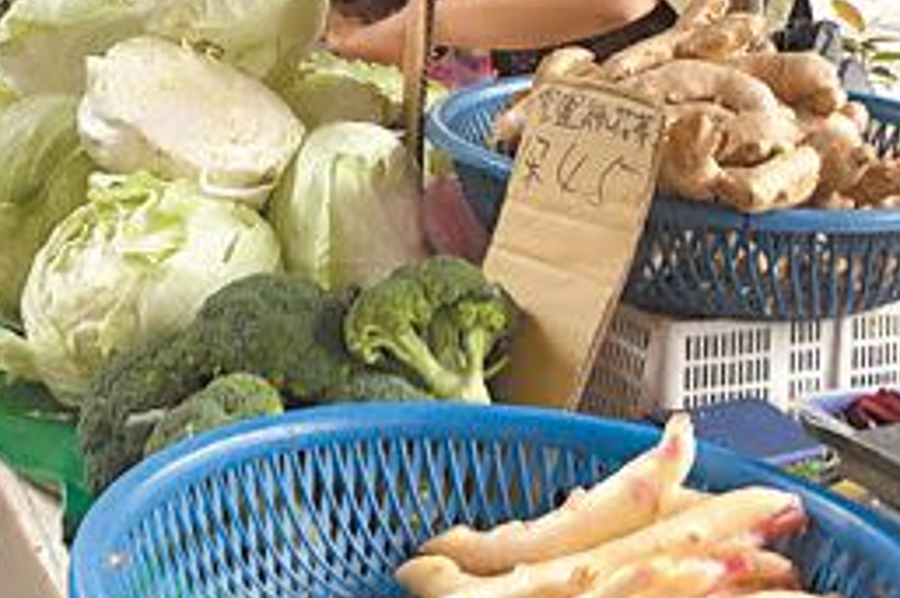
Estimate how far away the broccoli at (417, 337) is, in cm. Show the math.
Edges: (340, 328), (511, 328)
Real size ≈ 16.8 cm
Apparent size = 511 - 340 = 171 px
Focal length ≈ 1840 px
Depth = focal length × real size / apparent size = 1840 × 16.8 / 171 = 180.8 cm
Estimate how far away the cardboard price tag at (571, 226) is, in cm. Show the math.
Edges: (608, 90), (517, 404)
Real size ≈ 32.2 cm
Apparent size = √((608 - 517)² + (404 - 90)²) = 327 px
Depth = focal length × real size / apparent size = 1840 × 32.2 / 327 = 181.2 cm
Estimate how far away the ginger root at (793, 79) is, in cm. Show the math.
Edges: (735, 59), (850, 106)
Real size ≈ 13.3 cm
Apparent size = √((850 - 735)² + (106 - 59)²) = 124 px
Depth = focal length × real size / apparent size = 1840 × 13.3 / 124 = 197.4 cm
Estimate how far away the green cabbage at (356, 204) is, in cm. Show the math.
Edges: (346, 120), (346, 288)
Real size ≈ 19.5 cm
Apparent size = 288 - 120 = 168 px
Depth = focal length × real size / apparent size = 1840 × 19.5 / 168 = 213.6 cm
